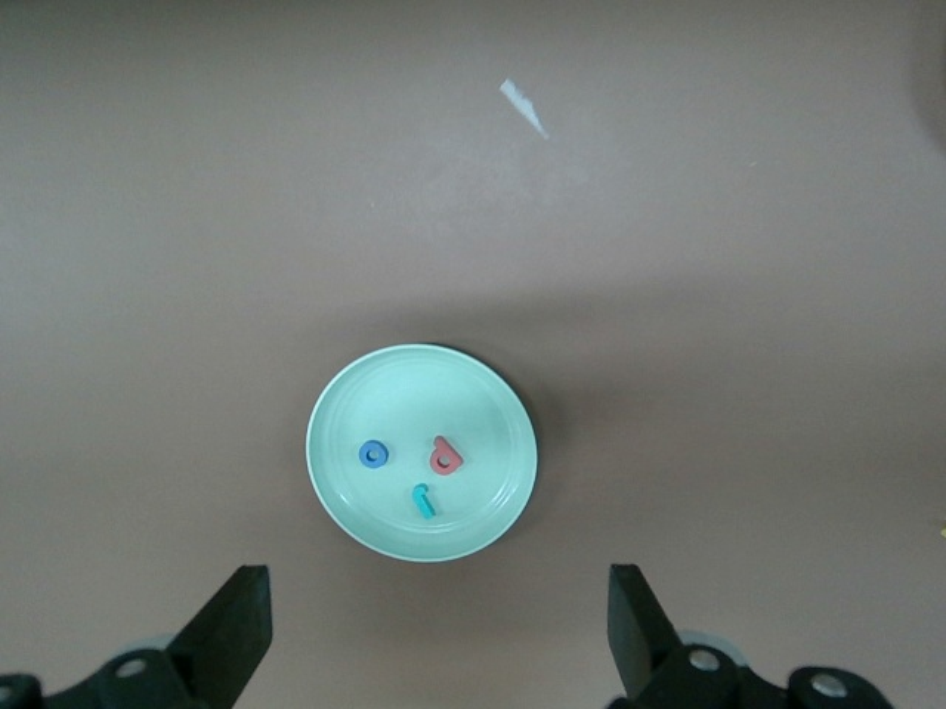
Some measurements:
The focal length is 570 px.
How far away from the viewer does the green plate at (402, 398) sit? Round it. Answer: About 50 cm from the camera.
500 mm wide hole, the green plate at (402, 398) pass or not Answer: yes
